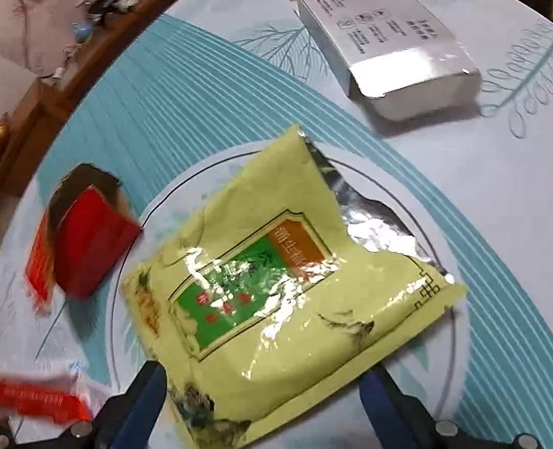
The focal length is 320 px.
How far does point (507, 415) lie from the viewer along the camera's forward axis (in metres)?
0.086

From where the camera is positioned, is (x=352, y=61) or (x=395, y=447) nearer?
(x=395, y=447)

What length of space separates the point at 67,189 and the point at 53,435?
226mm

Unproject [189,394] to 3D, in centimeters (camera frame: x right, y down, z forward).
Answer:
(-4.0, 7.7, 12.5)

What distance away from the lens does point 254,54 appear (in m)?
0.190

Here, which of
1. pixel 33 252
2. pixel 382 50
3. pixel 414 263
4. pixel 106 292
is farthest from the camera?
pixel 106 292

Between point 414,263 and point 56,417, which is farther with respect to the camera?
point 56,417

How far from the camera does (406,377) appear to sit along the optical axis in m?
0.109

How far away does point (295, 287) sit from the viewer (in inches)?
4.71

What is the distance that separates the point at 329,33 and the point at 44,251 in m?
0.203

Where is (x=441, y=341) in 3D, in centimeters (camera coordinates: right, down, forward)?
(6.8, 4.4, 10.8)

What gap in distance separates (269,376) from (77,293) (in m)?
0.153

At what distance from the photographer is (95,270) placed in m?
0.178

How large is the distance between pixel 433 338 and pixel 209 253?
102mm

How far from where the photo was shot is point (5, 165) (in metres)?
0.970

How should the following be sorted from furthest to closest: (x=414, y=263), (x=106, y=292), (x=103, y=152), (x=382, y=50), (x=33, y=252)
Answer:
1. (x=103, y=152)
2. (x=106, y=292)
3. (x=33, y=252)
4. (x=382, y=50)
5. (x=414, y=263)

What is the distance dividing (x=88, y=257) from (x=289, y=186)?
0.132 metres

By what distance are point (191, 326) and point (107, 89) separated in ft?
0.862

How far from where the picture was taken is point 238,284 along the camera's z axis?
12.6 centimetres

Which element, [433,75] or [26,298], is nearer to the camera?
[433,75]

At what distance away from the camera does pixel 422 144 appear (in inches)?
5.25

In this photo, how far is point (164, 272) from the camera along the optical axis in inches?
5.62

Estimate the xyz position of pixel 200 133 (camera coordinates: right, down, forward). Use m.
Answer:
(-0.046, -0.058, 0.186)
